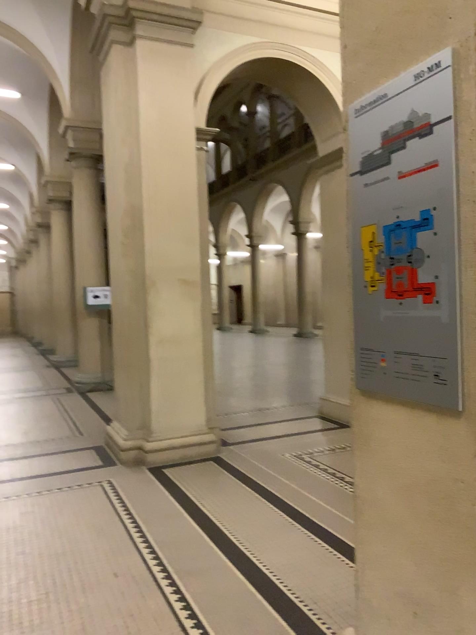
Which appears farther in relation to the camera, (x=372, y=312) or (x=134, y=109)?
(x=134, y=109)

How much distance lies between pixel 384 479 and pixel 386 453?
0.27 feet

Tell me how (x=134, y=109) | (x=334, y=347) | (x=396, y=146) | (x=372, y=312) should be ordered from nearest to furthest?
(x=396, y=146) → (x=372, y=312) → (x=334, y=347) → (x=134, y=109)

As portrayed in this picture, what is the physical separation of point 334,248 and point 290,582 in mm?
1866

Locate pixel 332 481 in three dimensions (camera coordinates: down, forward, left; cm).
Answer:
(137, 423, -76)

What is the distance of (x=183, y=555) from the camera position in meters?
3.05

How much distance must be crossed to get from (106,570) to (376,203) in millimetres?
2486

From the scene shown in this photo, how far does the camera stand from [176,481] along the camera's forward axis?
4.34m

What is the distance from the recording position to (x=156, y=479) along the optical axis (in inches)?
174

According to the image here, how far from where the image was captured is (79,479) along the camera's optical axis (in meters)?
4.47

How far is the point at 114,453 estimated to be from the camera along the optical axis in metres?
4.87

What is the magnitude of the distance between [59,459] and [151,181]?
2705mm

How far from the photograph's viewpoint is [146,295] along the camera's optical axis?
4867 mm

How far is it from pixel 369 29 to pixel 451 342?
3.22 feet

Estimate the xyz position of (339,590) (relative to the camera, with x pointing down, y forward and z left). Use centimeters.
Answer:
(138, 261, -51)

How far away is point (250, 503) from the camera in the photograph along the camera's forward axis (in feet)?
12.5

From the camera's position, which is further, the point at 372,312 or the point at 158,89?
the point at 158,89

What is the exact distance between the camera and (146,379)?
16.0 ft

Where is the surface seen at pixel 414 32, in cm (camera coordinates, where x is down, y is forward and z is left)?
(-76, 144, -48)

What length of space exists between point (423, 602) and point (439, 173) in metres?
1.17

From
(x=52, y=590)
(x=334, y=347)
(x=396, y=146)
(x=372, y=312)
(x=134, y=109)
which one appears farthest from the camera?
(x=134, y=109)

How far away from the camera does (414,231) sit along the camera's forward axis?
4.75 ft

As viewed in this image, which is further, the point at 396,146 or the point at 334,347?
the point at 334,347
